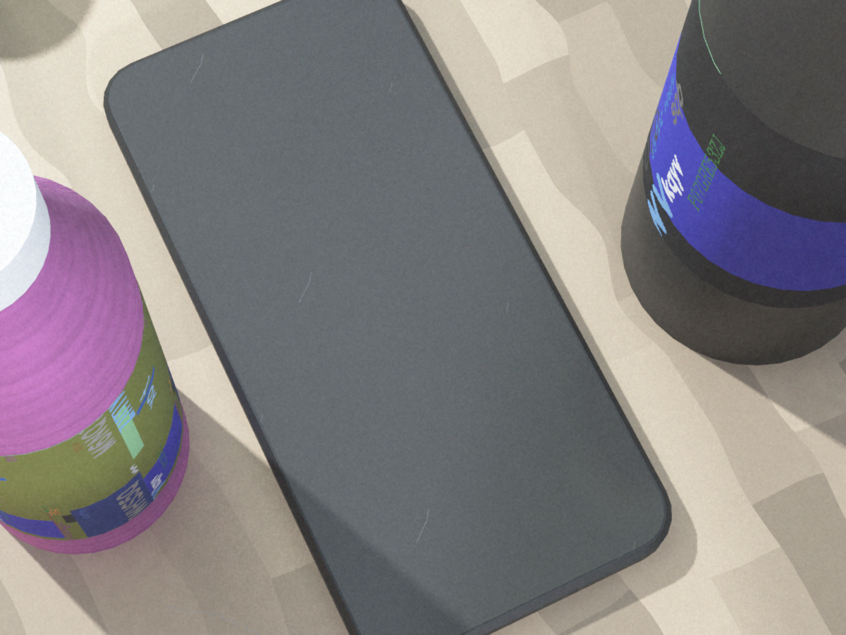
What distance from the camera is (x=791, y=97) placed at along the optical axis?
1.011 feet

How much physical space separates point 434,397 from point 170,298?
2.63 inches

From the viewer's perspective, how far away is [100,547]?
1.337 feet

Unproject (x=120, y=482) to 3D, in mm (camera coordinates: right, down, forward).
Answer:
(-61, 33, 371)

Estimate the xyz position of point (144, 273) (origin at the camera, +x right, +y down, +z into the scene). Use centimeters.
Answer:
(-6.5, -1.0, 43.2)

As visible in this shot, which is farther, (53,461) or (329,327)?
(329,327)

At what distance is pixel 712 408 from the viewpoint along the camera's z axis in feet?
1.39

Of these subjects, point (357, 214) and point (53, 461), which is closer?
point (53, 461)

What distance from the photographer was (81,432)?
33.2 centimetres

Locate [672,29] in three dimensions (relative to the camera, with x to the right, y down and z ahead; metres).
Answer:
(0.061, -0.071, 0.456)

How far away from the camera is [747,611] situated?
16.10 inches

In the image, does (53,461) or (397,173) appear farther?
(397,173)

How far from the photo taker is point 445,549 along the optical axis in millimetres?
404

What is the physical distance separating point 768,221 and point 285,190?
126 millimetres

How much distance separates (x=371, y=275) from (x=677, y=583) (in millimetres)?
98

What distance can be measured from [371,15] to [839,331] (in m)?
0.13

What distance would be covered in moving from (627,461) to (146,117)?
13.8 cm

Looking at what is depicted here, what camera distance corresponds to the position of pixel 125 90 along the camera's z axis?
0.44 metres

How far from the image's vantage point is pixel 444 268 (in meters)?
0.42

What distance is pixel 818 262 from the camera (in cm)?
36.4

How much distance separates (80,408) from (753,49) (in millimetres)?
130
